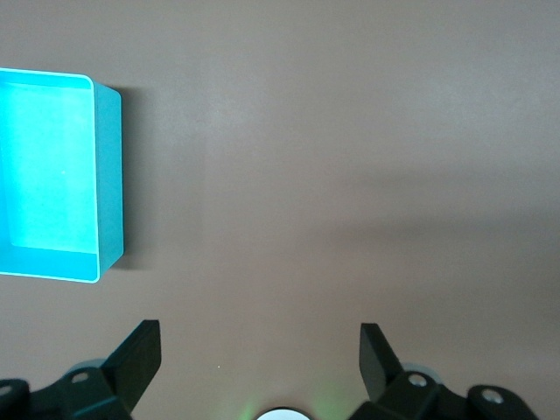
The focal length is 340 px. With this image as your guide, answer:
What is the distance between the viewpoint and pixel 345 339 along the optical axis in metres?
0.668

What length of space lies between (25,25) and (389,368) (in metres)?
0.744

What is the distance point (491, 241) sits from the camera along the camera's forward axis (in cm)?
61.6

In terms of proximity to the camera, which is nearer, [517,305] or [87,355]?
[517,305]

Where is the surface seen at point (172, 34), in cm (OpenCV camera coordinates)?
(-18.2, -29.7, 55.8)

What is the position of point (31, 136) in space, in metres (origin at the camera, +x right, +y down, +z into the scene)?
(-0.454, -0.139, 0.608)

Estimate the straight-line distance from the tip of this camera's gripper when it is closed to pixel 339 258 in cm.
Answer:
48.2

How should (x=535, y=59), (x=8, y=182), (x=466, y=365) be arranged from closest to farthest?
(x=535, y=59) < (x=8, y=182) < (x=466, y=365)

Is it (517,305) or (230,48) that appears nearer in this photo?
(230,48)

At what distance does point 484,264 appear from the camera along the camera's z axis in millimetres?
626

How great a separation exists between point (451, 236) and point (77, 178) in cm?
69.4

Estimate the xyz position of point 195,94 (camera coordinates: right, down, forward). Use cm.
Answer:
(-14.9, -20.3, 57.8)

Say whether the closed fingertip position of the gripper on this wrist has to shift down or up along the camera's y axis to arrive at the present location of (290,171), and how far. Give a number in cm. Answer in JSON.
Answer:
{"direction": "up", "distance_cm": 13.6}

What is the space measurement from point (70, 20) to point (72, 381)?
2.153ft

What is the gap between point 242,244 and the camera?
63.3 centimetres

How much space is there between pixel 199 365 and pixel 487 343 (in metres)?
0.576

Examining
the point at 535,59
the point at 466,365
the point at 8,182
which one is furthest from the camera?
the point at 466,365

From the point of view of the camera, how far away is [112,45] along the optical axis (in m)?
0.566

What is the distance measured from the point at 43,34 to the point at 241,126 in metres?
0.365

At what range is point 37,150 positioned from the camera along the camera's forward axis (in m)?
0.613

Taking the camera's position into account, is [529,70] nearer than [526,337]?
Yes

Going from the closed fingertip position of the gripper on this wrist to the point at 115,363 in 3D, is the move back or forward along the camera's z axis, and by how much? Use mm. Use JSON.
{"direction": "back", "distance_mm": 49}

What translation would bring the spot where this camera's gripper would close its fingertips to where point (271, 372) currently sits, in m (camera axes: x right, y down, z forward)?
(-0.012, 0.262, 0.525)

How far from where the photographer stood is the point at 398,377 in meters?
0.111

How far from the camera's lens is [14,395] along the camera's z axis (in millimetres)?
96

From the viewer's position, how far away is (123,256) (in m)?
0.649

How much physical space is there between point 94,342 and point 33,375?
16.1 centimetres
